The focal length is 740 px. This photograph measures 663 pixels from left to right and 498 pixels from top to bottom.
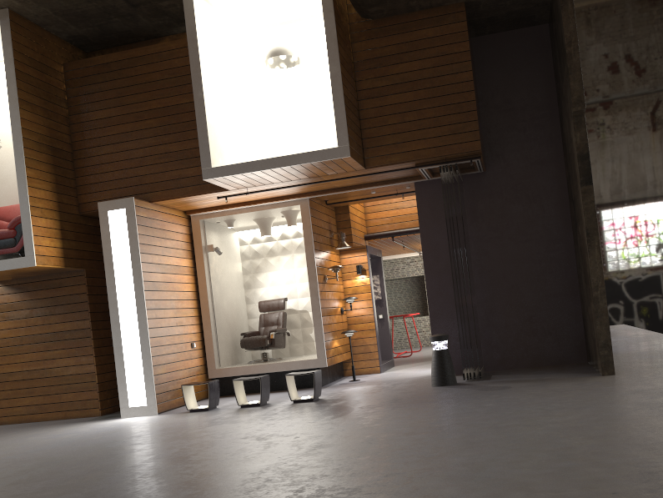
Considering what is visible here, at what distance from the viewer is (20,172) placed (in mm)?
10299

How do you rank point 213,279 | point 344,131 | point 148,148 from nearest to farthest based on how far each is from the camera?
point 344,131, point 148,148, point 213,279

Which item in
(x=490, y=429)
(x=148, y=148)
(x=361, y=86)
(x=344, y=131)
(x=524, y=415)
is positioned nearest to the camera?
(x=490, y=429)

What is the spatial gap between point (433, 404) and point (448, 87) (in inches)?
175

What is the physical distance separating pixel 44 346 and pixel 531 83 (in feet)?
27.5

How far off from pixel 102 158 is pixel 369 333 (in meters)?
5.31

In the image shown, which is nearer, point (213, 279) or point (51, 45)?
point (51, 45)

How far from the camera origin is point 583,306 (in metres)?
10.4

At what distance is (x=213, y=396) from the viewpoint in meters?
10.2

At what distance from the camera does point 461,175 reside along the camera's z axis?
35.9 feet

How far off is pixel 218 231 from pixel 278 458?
7.56 metres

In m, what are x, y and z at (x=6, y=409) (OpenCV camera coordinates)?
(-5.03, 2.48, 11.48)

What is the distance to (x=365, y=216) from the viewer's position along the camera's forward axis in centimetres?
1475

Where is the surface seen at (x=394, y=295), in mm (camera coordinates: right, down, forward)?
(1864, 1391, 21924)

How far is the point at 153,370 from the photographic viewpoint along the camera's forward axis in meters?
10.4

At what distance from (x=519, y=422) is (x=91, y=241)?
7.73 meters

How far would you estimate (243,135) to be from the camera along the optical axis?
11246 millimetres

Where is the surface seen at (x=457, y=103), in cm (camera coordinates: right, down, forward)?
(169, -194, 1003)

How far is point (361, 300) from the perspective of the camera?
13261 millimetres

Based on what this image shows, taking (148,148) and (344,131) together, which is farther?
(148,148)

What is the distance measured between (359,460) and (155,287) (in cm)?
625

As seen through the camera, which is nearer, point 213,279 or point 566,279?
point 566,279

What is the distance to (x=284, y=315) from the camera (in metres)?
13.0
